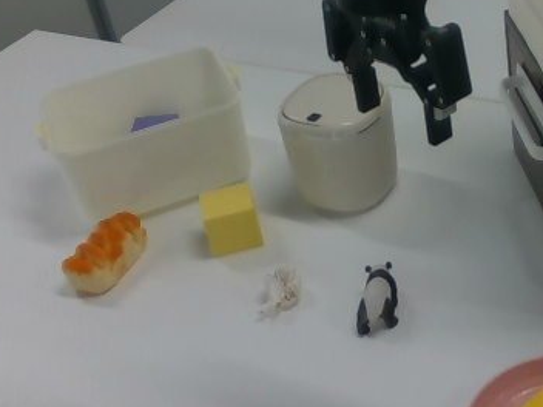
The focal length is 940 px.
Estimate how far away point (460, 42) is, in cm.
69.6
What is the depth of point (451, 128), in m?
0.742
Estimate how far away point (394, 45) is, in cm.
71.7
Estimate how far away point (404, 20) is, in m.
0.703
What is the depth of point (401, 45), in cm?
71.7
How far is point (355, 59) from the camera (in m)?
0.765
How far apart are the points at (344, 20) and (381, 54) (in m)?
0.054
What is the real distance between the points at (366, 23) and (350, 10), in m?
0.042
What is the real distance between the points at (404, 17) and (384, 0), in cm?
2.3
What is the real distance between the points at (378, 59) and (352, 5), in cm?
6.7
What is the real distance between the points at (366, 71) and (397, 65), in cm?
7.7
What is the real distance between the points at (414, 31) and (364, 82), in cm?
10.9
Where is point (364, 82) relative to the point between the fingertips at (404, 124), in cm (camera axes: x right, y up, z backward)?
-3.4, 3.6, -1.3
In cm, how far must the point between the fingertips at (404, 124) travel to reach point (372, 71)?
5.5
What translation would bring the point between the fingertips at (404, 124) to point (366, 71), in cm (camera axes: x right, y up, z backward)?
-3.3, 4.5, -1.2
